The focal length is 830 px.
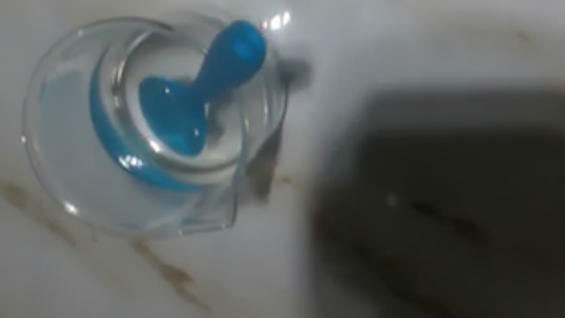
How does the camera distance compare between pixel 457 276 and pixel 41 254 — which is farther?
pixel 41 254

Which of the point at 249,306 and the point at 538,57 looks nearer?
the point at 538,57

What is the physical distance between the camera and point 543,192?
1.342ft

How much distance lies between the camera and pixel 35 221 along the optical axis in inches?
17.87

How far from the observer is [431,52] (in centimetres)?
40.1

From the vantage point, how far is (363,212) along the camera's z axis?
1.396 feet

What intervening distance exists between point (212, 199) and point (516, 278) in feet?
0.528

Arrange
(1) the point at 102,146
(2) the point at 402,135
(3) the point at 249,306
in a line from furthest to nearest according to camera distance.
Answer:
(3) the point at 249,306 > (2) the point at 402,135 > (1) the point at 102,146

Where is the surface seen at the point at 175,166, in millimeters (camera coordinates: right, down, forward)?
(-50, 4, 405)

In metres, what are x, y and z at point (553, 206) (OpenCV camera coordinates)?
(0.137, 0.024, 0.410)

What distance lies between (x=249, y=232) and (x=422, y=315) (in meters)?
0.101

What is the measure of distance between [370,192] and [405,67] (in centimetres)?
6.6

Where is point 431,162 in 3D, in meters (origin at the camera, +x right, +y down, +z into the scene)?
(0.075, 0.002, 0.414)

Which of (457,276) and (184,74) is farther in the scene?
(457,276)

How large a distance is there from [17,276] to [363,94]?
0.208 m

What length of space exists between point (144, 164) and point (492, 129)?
16.9cm

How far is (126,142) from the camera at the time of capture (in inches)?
15.71

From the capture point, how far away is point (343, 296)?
438mm

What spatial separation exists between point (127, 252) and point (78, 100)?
11.0cm

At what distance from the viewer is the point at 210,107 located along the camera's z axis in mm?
404

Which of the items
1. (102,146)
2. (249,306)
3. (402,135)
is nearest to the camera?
(102,146)

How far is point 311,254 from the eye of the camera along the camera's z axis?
435mm

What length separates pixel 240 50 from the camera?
23.9 cm
